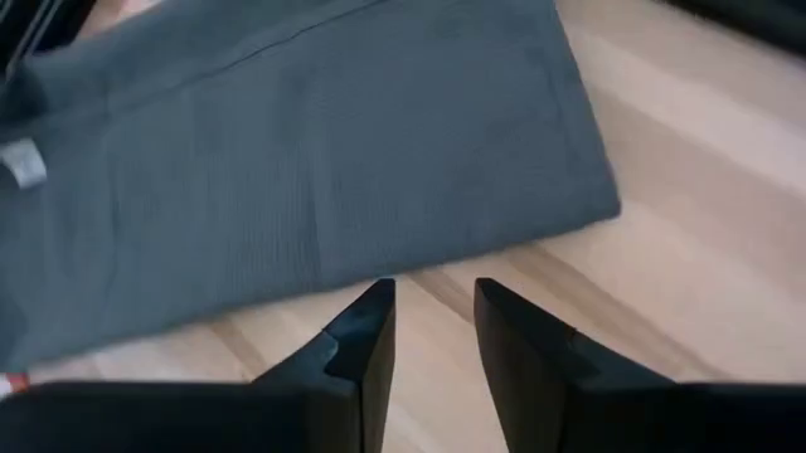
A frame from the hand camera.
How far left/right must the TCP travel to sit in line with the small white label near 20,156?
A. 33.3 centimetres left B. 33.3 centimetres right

A

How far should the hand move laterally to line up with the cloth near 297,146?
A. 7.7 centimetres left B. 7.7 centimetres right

A

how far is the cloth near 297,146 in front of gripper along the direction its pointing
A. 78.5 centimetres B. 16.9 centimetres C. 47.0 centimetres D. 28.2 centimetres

B

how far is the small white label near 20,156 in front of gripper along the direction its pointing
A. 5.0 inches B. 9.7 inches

B

